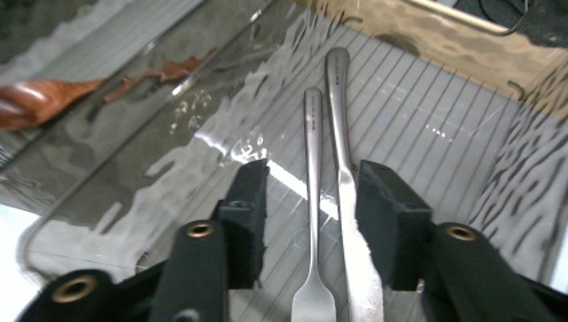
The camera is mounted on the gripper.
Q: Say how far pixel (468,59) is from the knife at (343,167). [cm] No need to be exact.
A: 13 cm
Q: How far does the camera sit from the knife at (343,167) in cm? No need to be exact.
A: 19 cm
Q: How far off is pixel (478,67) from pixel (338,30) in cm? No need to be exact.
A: 11 cm
